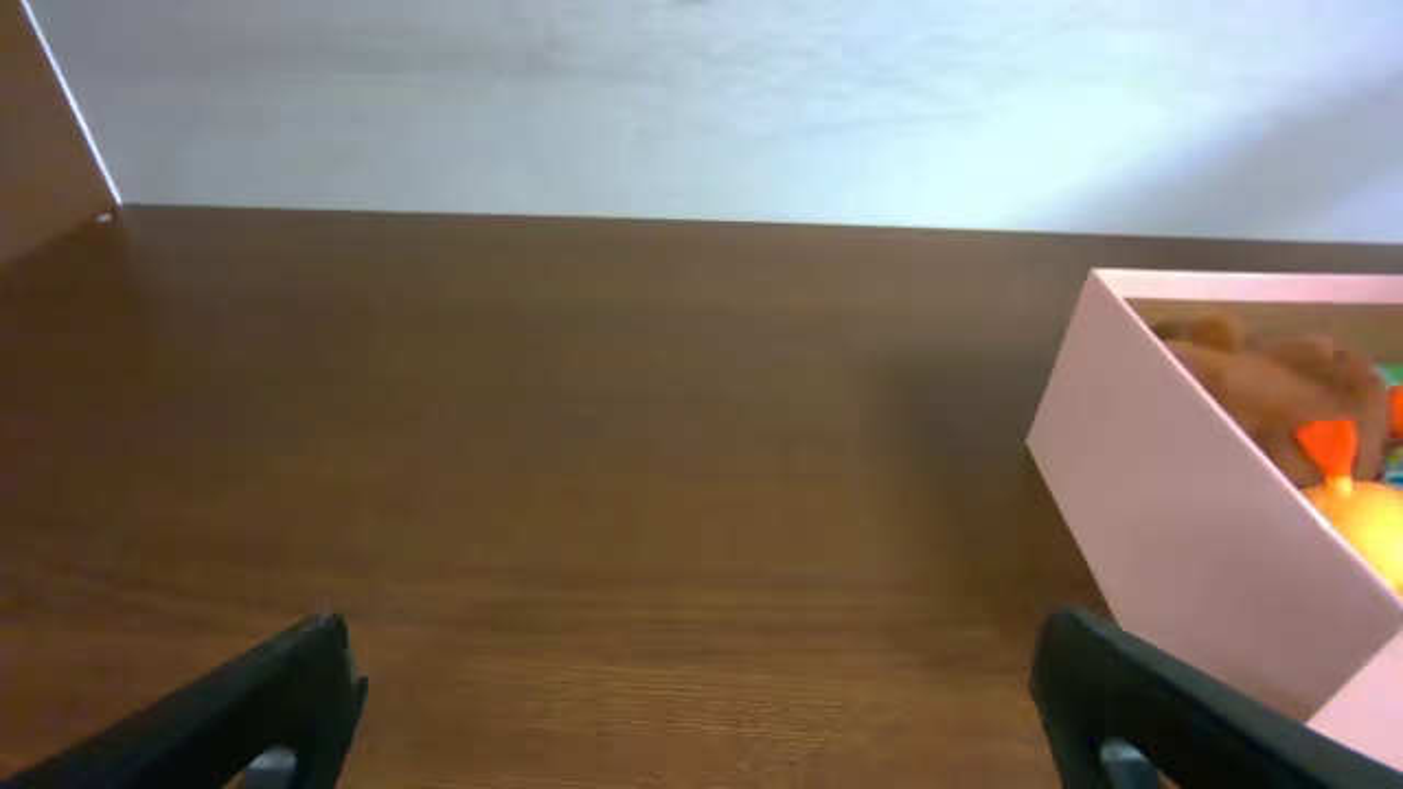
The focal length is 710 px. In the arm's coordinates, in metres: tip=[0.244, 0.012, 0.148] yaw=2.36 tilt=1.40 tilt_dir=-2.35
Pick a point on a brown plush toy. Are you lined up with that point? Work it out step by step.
Brown plush toy: pixel (1287, 382)
Going straight down, the gripper lands: below the picture
Offset right in the picture: about 0.233 m
Offset up in the picture: about 0.175 m
Picture right, in the arm's axes = (cos(yaw), sin(yaw)) = (cos(2.36), sin(2.36)) = (-0.710, 0.704)
Picture up, in the arm's axes = (-sin(yaw), cos(yaw)) = (-0.704, -0.710)
Move = offset right * picture right + offset up * picture up = 0.233 * (-0.710, 0.704) + 0.175 * (-0.704, -0.710) = (-0.289, 0.040) m
Target = tip + move = (0.244, 0.012) + (-0.289, 0.040) = (-0.045, 0.052) m
Distance to move = sqrt((-0.289)^2 + 0.040^2) = 0.292 m
Lined up (within 0.02 m)? 0.292 >= 0.02, so no
